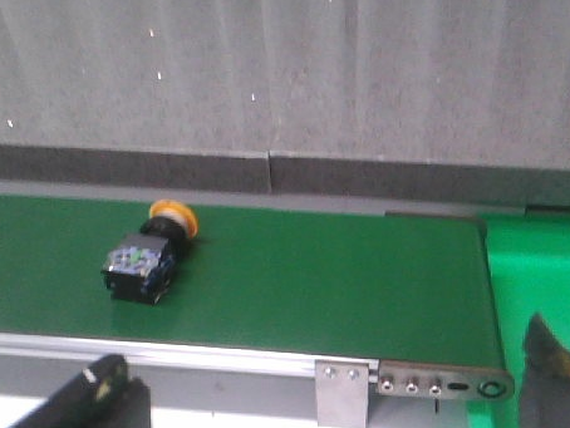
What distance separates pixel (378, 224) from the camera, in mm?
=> The depth is 480 millimeters.
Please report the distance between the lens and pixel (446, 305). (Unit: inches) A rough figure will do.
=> Estimated at 16 inches.
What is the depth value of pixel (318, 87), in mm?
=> I'd estimate 638 millimeters.
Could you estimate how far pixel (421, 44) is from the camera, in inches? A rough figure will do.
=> Its depth is about 29 inches.
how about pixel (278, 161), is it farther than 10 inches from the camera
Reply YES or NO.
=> YES.
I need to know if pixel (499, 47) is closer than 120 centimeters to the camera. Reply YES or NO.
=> YES.
